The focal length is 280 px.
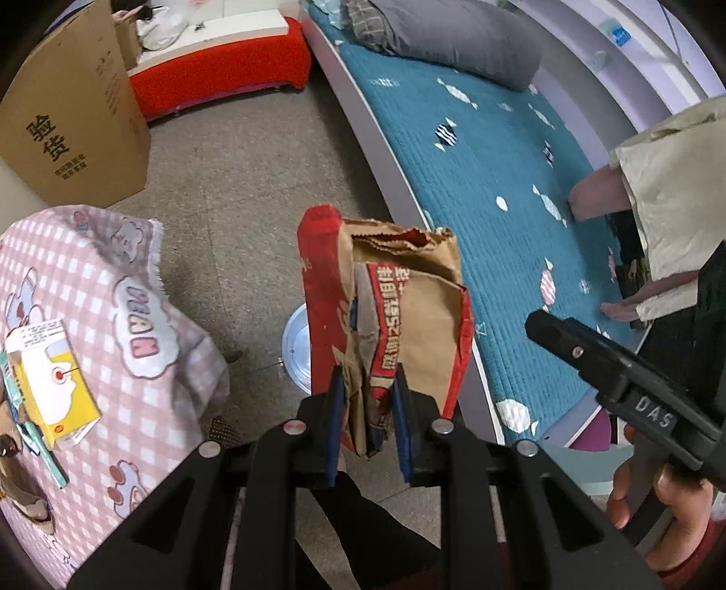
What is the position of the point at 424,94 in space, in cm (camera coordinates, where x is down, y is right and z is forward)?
(-65.6, 18.5, 68.3)

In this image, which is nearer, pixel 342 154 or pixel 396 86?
pixel 396 86

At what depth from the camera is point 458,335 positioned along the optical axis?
0.380 feet

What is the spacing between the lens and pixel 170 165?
83.6cm

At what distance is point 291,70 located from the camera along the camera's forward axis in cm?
89.1

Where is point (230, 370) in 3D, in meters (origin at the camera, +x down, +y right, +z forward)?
(0.208, -0.426, 0.789)

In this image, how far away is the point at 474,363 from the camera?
571 mm

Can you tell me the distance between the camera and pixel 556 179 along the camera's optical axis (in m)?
0.787

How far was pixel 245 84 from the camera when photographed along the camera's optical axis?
33.93 inches

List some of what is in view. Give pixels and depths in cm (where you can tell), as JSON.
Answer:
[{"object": "teal bed cover", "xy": [477, 182], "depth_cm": 64.3}, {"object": "crumpled paper bag", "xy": [386, 318], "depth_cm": 10.6}, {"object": "pink checked cloth", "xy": [91, 291]}]

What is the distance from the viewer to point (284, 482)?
0.181ft

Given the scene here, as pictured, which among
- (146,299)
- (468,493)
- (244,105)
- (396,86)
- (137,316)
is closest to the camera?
(468,493)

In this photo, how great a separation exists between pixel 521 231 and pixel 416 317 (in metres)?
0.696

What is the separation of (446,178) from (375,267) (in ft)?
2.022

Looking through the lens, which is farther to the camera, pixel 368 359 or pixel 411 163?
pixel 411 163

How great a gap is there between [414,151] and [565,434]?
81.3cm

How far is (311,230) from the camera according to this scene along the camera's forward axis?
109 millimetres

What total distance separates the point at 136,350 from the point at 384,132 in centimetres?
70.9
